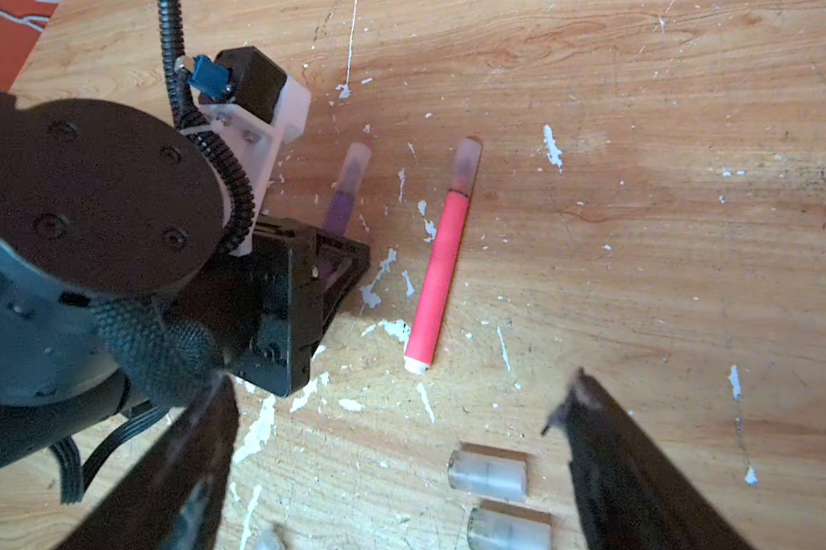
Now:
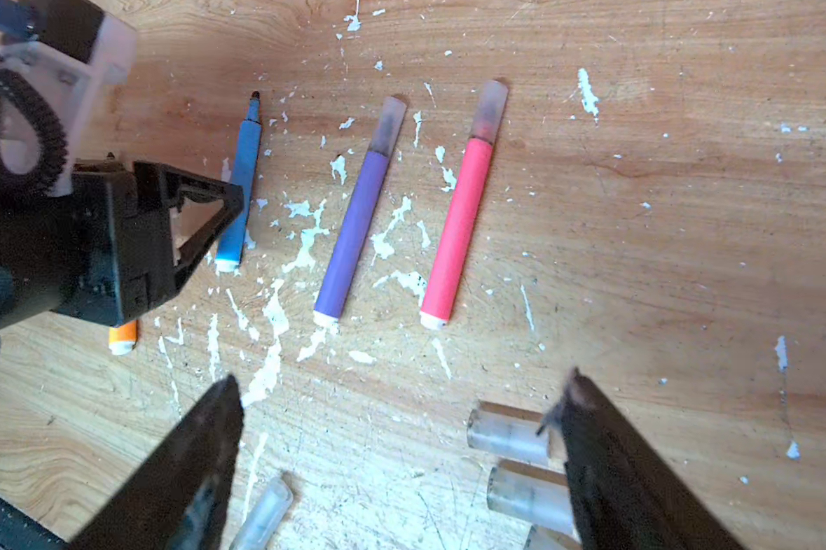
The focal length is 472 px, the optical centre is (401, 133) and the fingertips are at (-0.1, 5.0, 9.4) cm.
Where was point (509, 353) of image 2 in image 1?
[488, 393]
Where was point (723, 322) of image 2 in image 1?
[681, 355]
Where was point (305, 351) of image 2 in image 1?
[297, 402]
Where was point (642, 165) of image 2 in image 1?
[602, 211]
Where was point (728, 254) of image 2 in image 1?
[683, 290]
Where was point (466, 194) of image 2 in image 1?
[446, 244]
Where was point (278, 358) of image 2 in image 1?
[272, 410]
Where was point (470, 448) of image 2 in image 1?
[452, 489]
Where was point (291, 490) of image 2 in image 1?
[283, 542]
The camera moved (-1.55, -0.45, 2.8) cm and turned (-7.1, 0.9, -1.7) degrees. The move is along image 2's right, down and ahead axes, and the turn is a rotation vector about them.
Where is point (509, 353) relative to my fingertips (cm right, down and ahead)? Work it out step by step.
Match in image 1: (488, 393)
Lens distortion: small
With the camera's turn undone = (488, 393) rotated by (7.1, -0.9, 1.7) degrees = (469, 323)
Shift in x = 469 - 509 = -40 px
Pixels from centre = 469 - 401 = 68 px
Depth = (focal length · move right - pixels from centre · move ahead) / shift = (472 · (-1.55) - 68 · 2.8) / (-40) = (-731.6 - 190.4) / (-40) = -922 / (-40) = 23.1 cm
Right of the camera ≈ 5.3 cm
Down from the camera ≈ 10.1 cm
Offset = (right, down, depth) - fingertips = (5.3, 10.1, 23.1) - (-0.1, 5.0, 9.4) = (5.4, 5.1, 13.7) cm
Between the fingers? no
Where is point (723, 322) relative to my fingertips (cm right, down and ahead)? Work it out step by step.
Match in image 1: (681, 355)
Lens distortion: small
With the camera's turn undone = (681, 355) rotated by (7.1, -0.9, 1.7) degrees = (652, 293)
Shift in x = 652 - 723 = -71 px
Pixels from centre = 652 - 401 = 251 px
Depth = (focal length · move right - pixels from centre · move ahead) / shift = (472 · (-1.55) - 251 · 2.8) / (-71) = (-731.6 - 702.8) / (-71) = -1434.4 / (-71) = 20.2 cm
Right of the camera ≈ 13.8 cm
Down from the camera ≈ 7.7 cm
Offset = (right, down, depth) - fingertips = (13.8, 7.7, 20.2) - (-0.1, 5.0, 9.4) = (13.9, 2.7, 10.8) cm
Between the fingers? no
